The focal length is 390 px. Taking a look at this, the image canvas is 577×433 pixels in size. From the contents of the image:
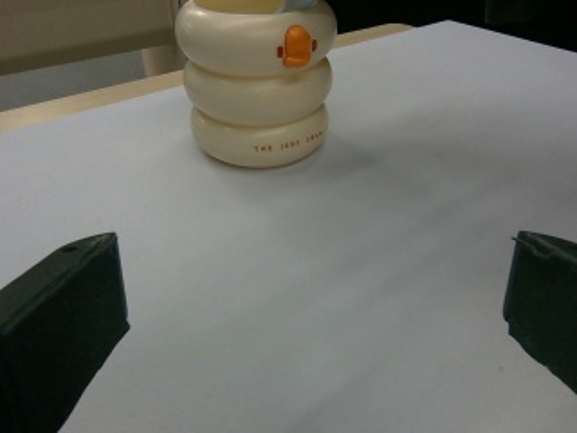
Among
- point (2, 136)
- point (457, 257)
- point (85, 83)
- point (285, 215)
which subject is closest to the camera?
point (457, 257)

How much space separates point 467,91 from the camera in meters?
0.394

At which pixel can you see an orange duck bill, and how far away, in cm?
(296, 44), 22.1 cm

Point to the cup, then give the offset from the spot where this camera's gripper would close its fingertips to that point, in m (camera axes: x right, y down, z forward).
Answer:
(260, 94), offset (-0.025, -0.083, 0.129)

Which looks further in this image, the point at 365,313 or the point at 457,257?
the point at 457,257

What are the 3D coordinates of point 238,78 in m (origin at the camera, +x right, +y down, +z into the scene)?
(-0.031, -0.085, 0.240)

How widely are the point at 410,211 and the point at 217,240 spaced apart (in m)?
0.121

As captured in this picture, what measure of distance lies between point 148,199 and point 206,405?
0.469 ft

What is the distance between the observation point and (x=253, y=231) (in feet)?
0.763

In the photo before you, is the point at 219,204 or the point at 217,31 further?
the point at 219,204

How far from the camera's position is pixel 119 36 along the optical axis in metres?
1.567

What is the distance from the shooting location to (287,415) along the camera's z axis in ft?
0.501

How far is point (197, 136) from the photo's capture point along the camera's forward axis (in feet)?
0.925

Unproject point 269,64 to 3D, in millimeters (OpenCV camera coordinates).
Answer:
(-11, -89, 228)

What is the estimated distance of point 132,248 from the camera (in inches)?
8.67

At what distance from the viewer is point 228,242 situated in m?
0.225

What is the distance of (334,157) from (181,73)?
0.281 m

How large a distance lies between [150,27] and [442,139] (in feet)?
5.392

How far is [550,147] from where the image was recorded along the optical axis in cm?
31.3
